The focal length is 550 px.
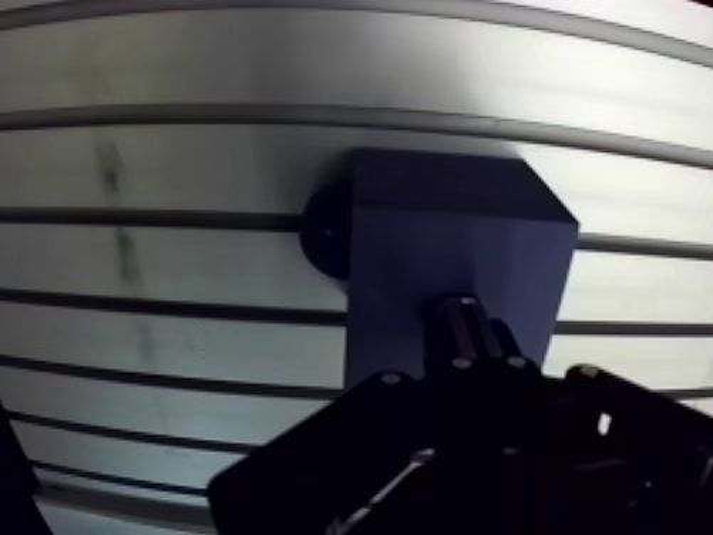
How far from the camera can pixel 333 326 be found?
272mm

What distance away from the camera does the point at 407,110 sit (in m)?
0.220

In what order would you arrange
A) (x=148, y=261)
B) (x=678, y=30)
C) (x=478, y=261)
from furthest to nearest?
(x=148, y=261) > (x=678, y=30) > (x=478, y=261)

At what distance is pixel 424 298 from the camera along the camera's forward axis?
0.591ft

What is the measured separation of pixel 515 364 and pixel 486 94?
127 mm

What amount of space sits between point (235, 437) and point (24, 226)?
6.75 inches

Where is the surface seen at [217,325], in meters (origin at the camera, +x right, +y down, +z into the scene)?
(-0.071, 0.029, 0.273)

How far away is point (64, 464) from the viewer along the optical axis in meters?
0.334

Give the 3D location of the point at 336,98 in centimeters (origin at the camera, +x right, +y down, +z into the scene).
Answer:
(-0.8, -6.9, 21.8)

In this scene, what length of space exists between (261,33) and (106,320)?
171 millimetres

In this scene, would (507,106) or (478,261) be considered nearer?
(478,261)

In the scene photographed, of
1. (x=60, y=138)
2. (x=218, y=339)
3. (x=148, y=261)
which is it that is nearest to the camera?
(x=60, y=138)

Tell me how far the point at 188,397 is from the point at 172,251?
3.70 inches

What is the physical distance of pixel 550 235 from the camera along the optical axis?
171mm

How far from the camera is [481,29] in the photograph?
0.666 feet

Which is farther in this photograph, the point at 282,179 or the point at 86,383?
the point at 86,383

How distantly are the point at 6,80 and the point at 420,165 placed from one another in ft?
0.649

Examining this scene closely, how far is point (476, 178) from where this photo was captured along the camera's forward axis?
201mm

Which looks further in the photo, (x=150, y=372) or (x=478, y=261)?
(x=150, y=372)

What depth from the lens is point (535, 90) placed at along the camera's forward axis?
0.702 feet

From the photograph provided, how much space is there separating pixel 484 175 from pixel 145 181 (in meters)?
0.149

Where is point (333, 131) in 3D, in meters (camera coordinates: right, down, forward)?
(-0.010, -0.057, 0.225)

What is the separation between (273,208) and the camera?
24.1cm
